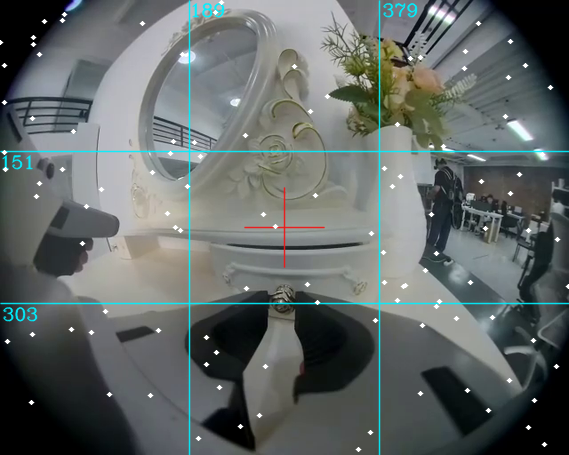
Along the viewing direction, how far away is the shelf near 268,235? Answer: 11.1 cm.
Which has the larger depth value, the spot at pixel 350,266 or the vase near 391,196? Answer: The vase near 391,196.
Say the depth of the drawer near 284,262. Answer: 11.1 cm.
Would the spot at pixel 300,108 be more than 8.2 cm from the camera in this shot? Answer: Yep.
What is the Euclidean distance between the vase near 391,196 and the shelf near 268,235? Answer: 15.8 cm.
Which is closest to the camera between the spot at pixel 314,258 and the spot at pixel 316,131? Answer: The spot at pixel 314,258.
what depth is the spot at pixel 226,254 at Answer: 12.4 cm.
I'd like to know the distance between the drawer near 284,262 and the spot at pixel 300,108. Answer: 23.9 cm.
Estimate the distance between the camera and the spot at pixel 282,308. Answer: 11.0 cm.
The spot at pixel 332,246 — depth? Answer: 10.3 cm.
